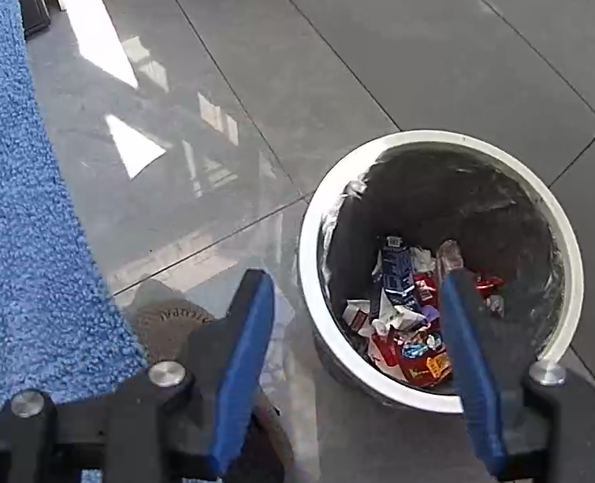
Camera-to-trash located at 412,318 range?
465 millimetres
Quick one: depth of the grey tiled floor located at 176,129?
720 millimetres
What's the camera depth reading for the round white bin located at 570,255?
382 millimetres
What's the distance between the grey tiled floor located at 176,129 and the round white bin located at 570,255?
578 millimetres
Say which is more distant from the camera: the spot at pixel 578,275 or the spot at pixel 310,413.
the spot at pixel 310,413
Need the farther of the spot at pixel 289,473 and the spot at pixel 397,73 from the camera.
the spot at pixel 397,73
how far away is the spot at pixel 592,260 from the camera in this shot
505 millimetres
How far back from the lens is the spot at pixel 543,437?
67 millimetres
